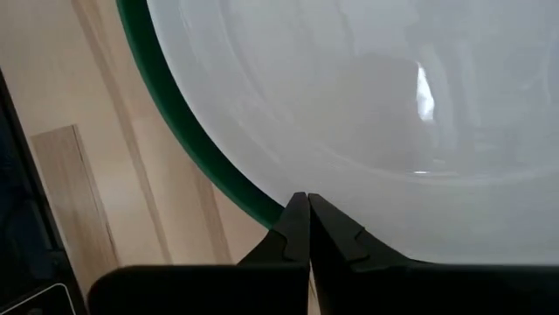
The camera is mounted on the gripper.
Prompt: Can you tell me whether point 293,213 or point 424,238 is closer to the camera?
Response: Point 293,213

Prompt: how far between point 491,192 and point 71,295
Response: Approx. 27.6 cm

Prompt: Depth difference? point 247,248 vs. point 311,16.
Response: Approx. 3.8 cm

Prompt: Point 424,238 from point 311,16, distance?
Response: Approx. 11.0 cm

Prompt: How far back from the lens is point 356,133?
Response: Approx. 12.7 cm

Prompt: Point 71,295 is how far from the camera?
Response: Approx. 20.9 cm

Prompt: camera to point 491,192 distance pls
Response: Approx. 11.7 cm

